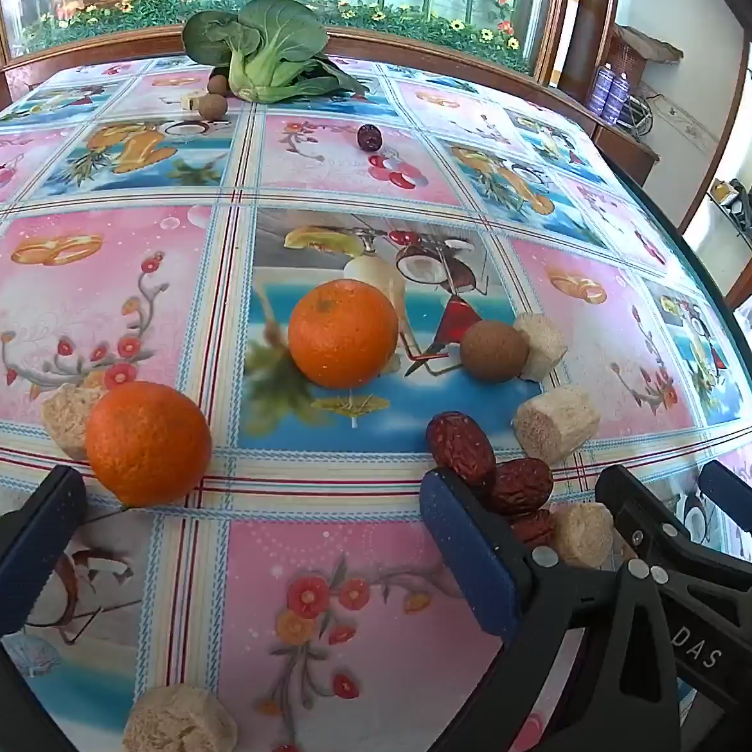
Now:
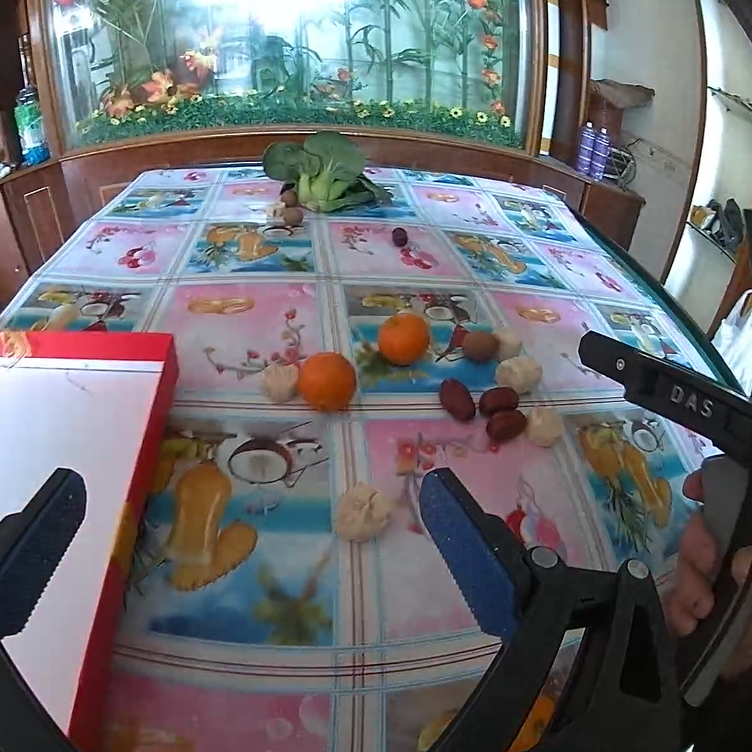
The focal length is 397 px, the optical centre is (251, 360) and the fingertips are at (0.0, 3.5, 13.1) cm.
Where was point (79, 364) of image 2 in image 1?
out of view
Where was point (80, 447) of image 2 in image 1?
out of view
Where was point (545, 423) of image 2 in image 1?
[587, 539]
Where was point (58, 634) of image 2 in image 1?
out of view
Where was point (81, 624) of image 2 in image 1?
out of view
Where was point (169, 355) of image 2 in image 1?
out of view
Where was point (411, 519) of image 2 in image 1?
[283, 734]
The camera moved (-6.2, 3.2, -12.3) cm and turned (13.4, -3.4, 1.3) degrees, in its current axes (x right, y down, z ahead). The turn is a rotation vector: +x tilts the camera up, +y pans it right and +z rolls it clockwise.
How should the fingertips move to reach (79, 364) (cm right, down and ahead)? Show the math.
Match in image 1: out of view, so can't triangulate
Estimated depth ≈ 23.8 cm
Right of the camera ≈ -11.1 cm
Down from the camera ≈ 0.2 cm
From the fingertips = (right, down, depth) − fingertips = (-11.1, 0.2, 23.8) − (0.0, 3.5, 13.1) = (-11.1, -3.3, 10.7) cm
Would the fingertips close on that exact spot? no
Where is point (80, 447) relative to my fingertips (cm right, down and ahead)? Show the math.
Match in image 1: out of view, so can't triangulate
Estimated depth ≈ 19.3 cm
Right of the camera ≈ -9.1 cm
Down from the camera ≈ 4.6 cm
From the fingertips = (right, down, depth) − fingertips = (-9.1, 4.6, 19.3) − (0.0, 3.5, 13.1) = (-9.1, 1.1, 6.2) cm
Would the fingertips close on that exact spot? no
